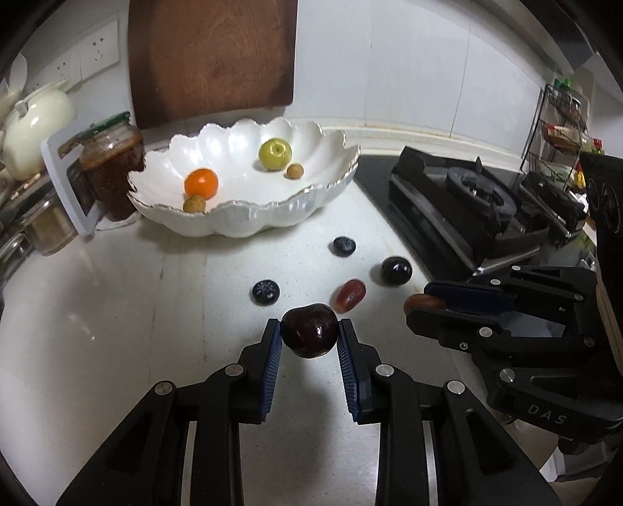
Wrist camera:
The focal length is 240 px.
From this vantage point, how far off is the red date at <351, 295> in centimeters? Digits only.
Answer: 18.4
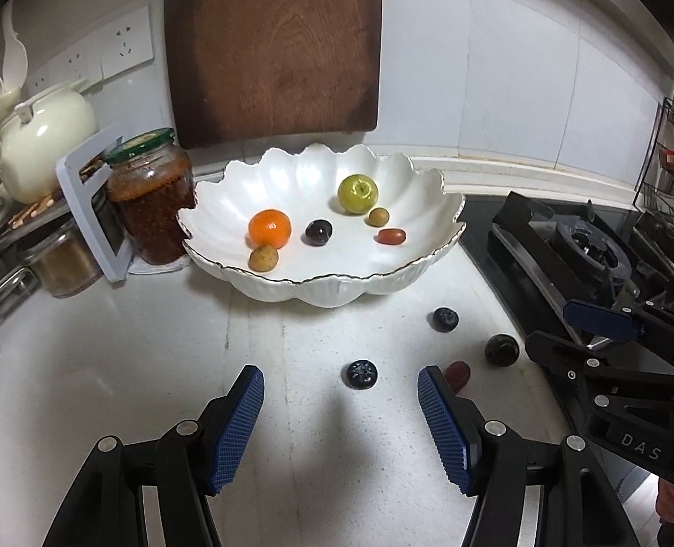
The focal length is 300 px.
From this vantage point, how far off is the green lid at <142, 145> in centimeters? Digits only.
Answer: 22.1
